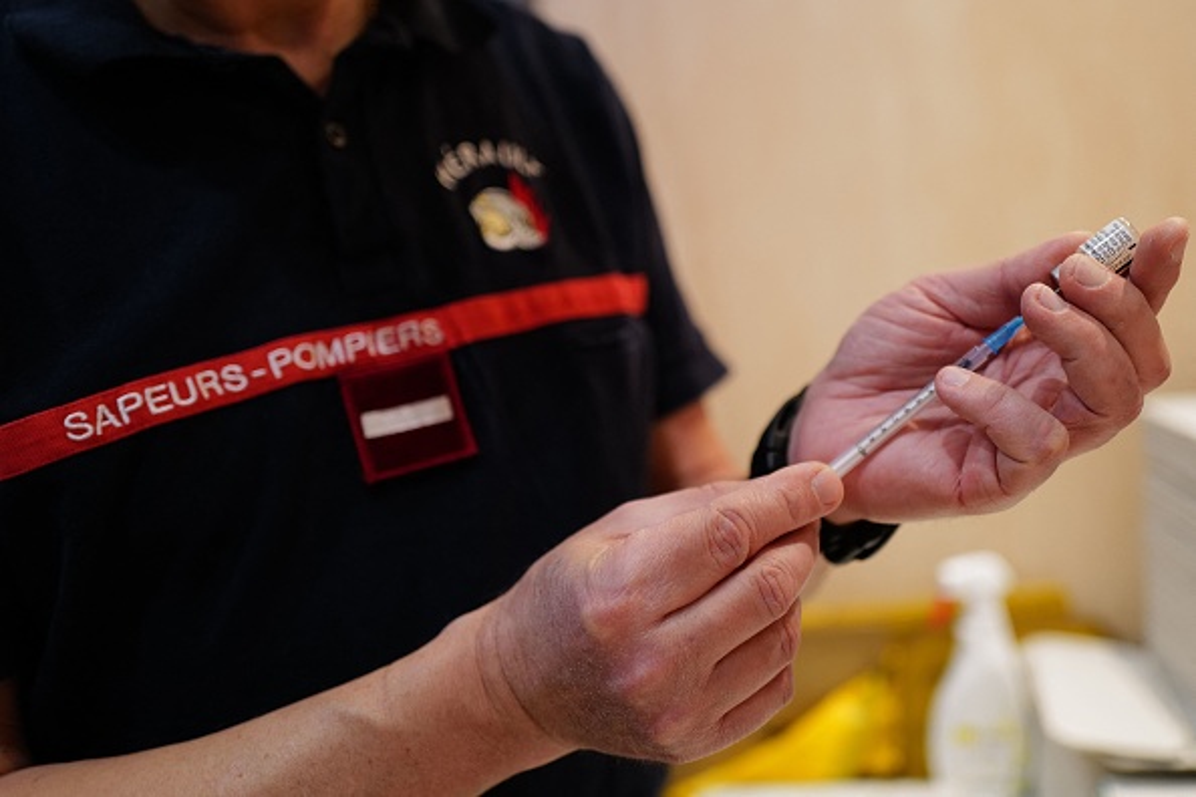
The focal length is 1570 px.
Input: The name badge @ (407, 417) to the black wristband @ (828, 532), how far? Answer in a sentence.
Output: The vector from the name badge @ (407, 417) to the black wristband @ (828, 532) has a length of 179 millimeters.
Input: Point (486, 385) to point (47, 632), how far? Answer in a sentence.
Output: The vector from point (486, 385) to point (47, 632) has a length of 202 millimeters.
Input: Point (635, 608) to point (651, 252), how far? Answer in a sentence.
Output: The vector from point (635, 608) to point (651, 252) has a length of 295 millimeters.
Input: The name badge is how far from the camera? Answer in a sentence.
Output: In this image, the depth of the name badge is roughly 643 millimeters.
